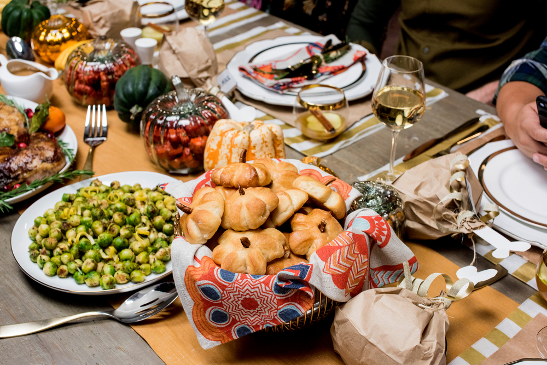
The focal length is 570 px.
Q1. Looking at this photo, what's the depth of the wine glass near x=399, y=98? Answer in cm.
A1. The depth is 91.1 centimetres.

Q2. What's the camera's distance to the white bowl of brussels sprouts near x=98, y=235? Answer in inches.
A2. It's roughly 31.8 inches from the lens.

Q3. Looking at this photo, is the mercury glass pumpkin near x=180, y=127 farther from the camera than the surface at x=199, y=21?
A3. No.

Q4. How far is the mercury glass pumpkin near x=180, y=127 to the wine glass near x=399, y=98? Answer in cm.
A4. Estimated: 36.2 centimetres.

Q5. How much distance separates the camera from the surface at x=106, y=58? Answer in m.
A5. 1.133 metres from the camera.

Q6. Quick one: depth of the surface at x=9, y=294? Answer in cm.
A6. Depth: 78.2 centimetres.

